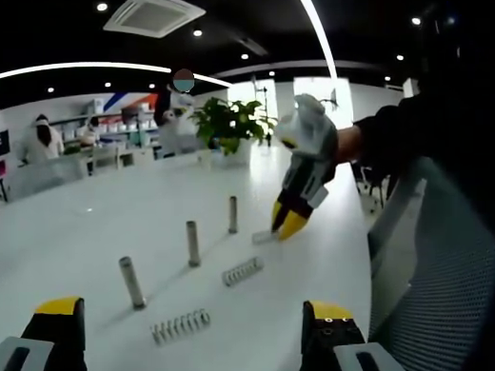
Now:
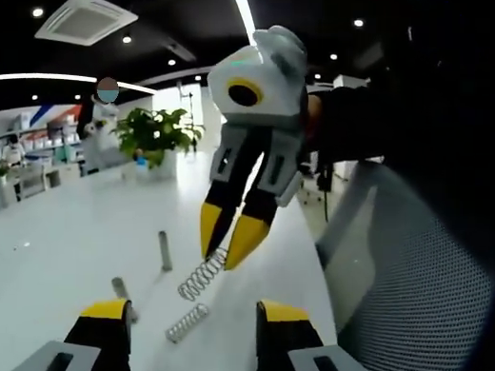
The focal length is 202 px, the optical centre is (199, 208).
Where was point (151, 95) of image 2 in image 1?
[226, 88]
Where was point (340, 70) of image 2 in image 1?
[408, 73]
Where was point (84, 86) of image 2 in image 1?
[158, 75]
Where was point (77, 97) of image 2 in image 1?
[152, 86]
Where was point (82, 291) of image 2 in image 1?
[153, 242]
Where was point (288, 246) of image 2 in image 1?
[344, 231]
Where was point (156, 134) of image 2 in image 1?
[232, 123]
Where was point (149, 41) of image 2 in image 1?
[220, 35]
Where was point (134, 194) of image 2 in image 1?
[209, 176]
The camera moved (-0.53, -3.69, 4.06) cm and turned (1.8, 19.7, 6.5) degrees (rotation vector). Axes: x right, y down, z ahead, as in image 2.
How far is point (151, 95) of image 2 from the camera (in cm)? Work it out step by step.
Match in image 1: (226, 88)
Lens distortion: too large to triangulate
Estimated depth ≈ 480.4 cm
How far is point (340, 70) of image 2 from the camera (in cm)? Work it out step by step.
Match in image 1: (408, 73)
Lens distortion: too large to triangulate
Estimated depth ≈ 271.5 cm
